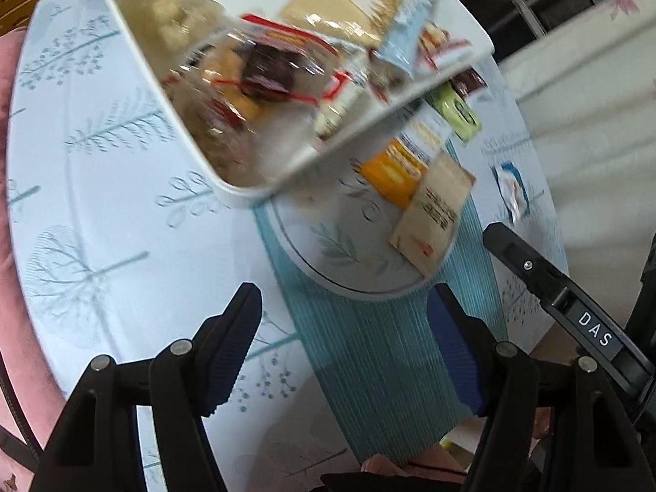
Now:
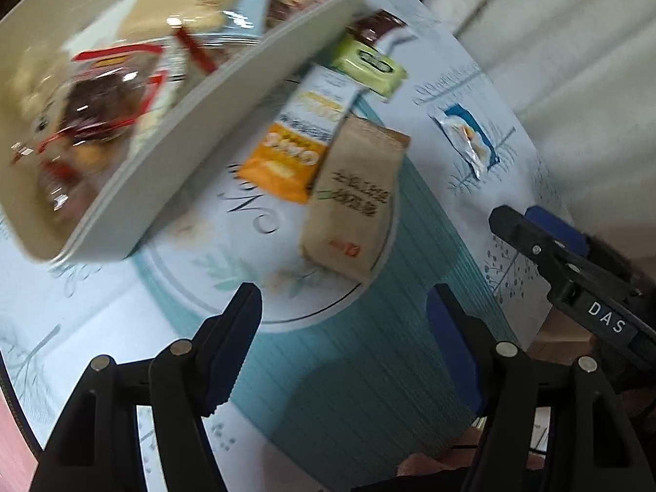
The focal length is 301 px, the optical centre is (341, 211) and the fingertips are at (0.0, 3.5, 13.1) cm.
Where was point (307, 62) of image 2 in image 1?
[419, 98]
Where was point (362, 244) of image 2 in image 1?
[434, 248]
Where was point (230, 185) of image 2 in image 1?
[349, 175]
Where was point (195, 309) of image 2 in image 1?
[302, 268]
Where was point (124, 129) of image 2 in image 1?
[297, 102]
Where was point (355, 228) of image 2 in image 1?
[433, 234]
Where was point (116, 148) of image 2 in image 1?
[278, 114]
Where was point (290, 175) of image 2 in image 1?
[401, 182]
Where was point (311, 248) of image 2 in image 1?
[402, 240]
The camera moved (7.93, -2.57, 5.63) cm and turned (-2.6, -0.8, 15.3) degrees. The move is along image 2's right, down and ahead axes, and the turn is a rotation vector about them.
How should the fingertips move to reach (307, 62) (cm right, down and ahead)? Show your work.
In image 1: (419, 98)
Lens distortion: too large to triangulate
Depth by eye ≈ 23.6 cm
Right of the camera ≈ -2.9 cm
Down from the camera ≈ -12.8 cm
Offset = (right, down, depth) - fingertips = (-2.9, -12.8, 23.6) - (0.0, 3.5, 13.1) = (-2.9, -16.3, 10.5) cm
If I closed now, would that point be between the fingertips? no
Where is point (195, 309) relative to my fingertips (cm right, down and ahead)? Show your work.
In image 1: (302, 268)
Lens distortion: too large to triangulate
Depth by eye ≈ 17.3 cm
Right of the camera ≈ -9.6 cm
Down from the camera ≈ 6.5 cm
Offset = (right, down, depth) - fingertips = (-9.6, 6.5, 17.3) - (0.0, 3.5, 13.1) = (-9.6, 3.0, 4.2) cm
If I closed now, would that point be between the fingertips? no
